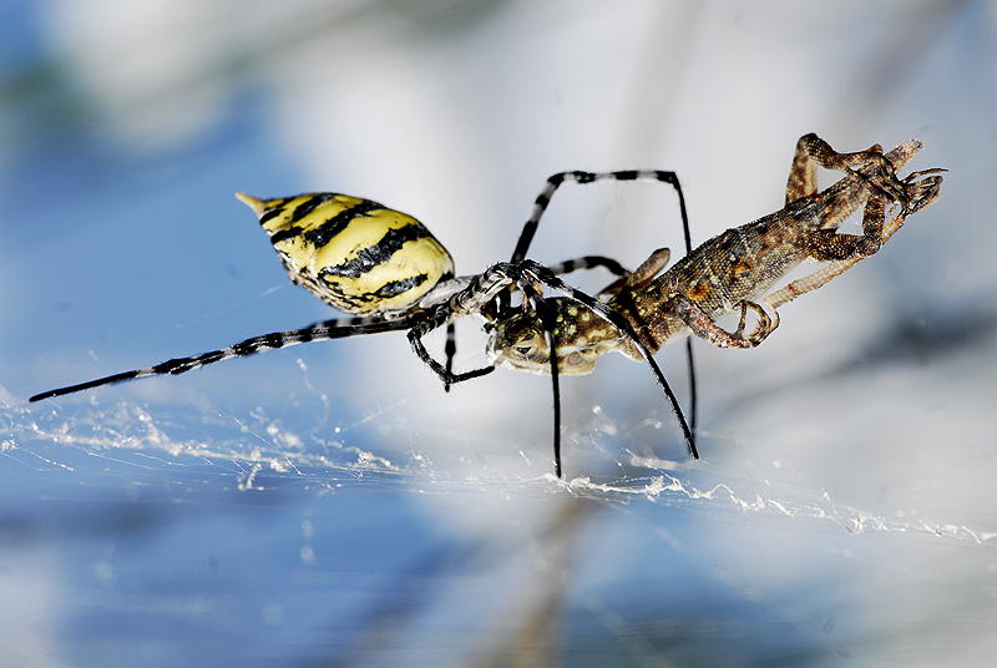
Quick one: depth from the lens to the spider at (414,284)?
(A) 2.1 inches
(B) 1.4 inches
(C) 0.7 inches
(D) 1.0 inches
A

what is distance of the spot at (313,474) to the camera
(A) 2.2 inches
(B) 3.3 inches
A

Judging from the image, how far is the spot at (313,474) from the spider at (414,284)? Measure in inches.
0.6 inches

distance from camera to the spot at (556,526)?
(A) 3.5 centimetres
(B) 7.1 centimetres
B

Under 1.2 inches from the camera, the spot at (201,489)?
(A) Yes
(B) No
B

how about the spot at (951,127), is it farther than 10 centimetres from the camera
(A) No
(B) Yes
A

